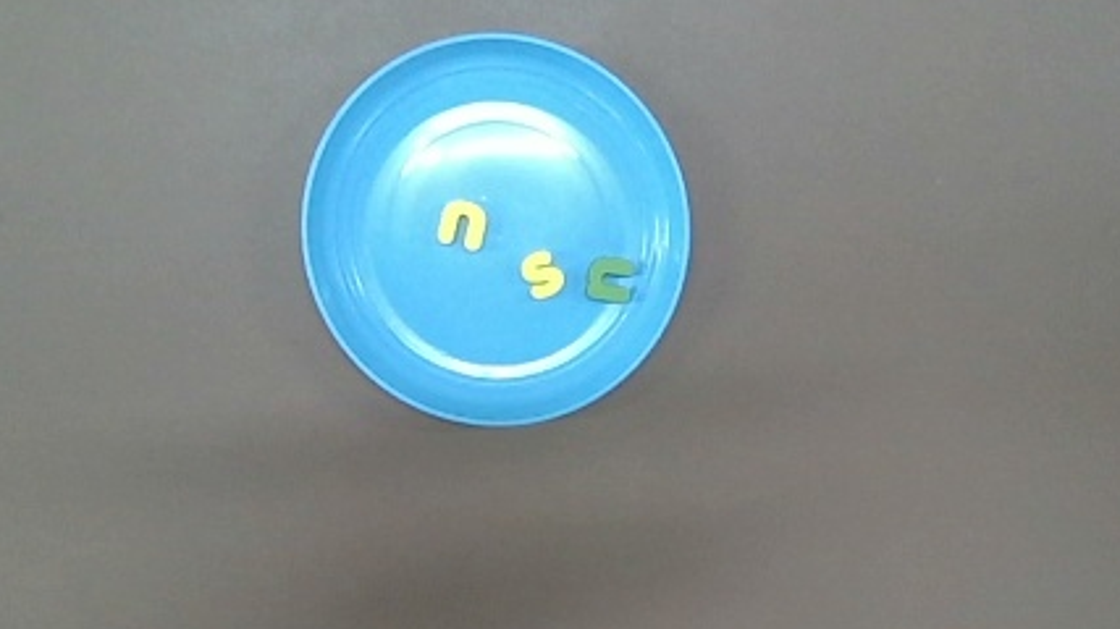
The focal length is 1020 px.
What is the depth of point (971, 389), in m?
0.589
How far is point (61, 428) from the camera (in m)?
0.545
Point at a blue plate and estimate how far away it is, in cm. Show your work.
Position in the image: (494, 195)
Edge pixels: (495, 35), (495, 423)
Size in the image = 423 - 35 = 388 px
Real size: about 19.6 cm
Distance from the camera = focal length * real size / size in the image = 1020 * 19.6 / 388 = 51.5 cm
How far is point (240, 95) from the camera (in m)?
0.514
